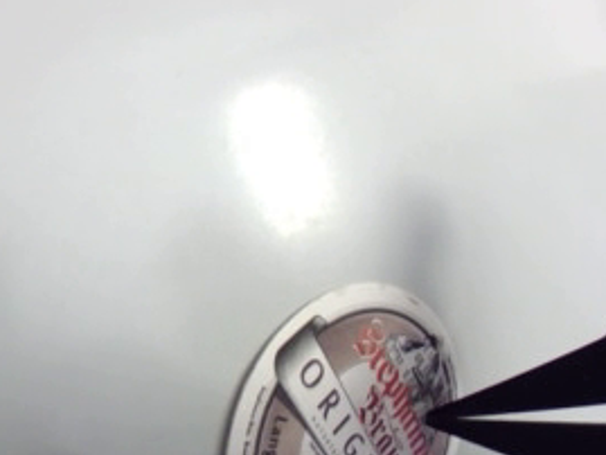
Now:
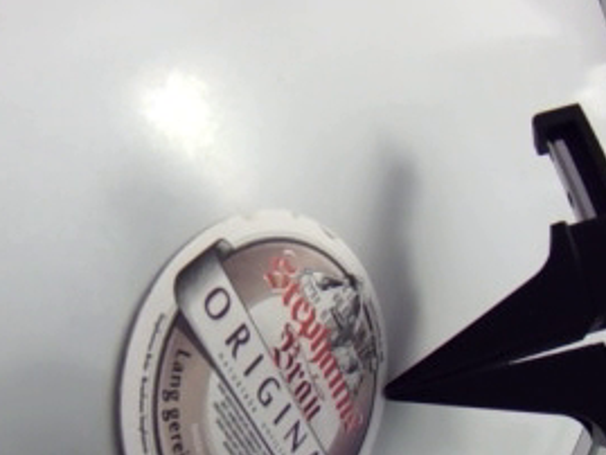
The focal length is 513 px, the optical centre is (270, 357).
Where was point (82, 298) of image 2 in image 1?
[199, 368]
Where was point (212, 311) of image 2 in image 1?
[307, 381]
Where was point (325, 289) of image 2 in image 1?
[408, 351]
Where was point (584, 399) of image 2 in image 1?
moved
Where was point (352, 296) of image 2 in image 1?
[432, 354]
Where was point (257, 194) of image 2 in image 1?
[354, 271]
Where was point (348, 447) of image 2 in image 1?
out of view
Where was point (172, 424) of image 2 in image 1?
out of view
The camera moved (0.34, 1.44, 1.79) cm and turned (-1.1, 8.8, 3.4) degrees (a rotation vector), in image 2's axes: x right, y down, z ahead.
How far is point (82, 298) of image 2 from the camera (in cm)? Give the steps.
In image 1: (199, 368)
Lens distortion: too large to triangulate
Estimated depth ≈ 10.2 cm
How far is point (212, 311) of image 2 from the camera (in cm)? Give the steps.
In image 1: (307, 381)
Lens distortion: small
With the camera's turn undone = (307, 381) rotated by (1.1, -8.8, -3.4) degrees = (229, 371)
Disparity in y = 371 - 311 = 60 px
Pixels from centre = 371 - 357 = 14 px
Depth = (focal length · move down - pixels from centre · move ahead) / disparity = (513 · 1.44 - 14 · 1.79) / 60 = (738.72 - 25.06) / 60 = 713.66 / 60 = 11.9 cm
